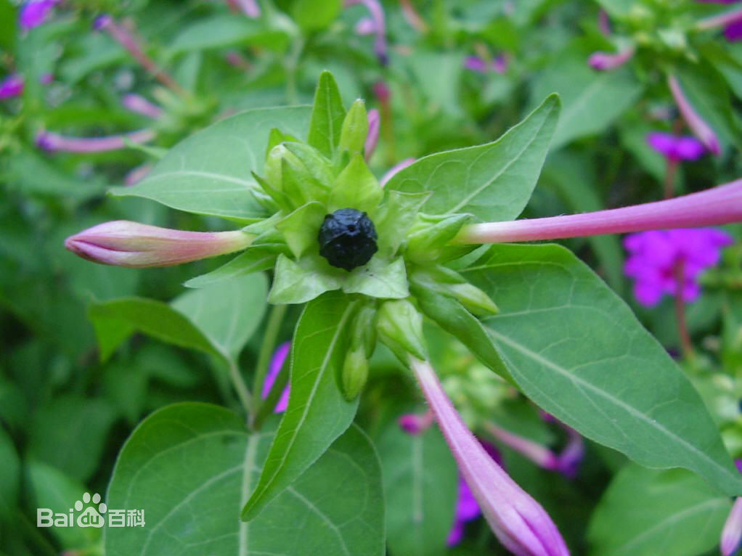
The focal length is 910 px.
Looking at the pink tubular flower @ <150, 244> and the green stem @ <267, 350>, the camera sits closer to the pink tubular flower.
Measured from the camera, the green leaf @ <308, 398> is 4 inches away.
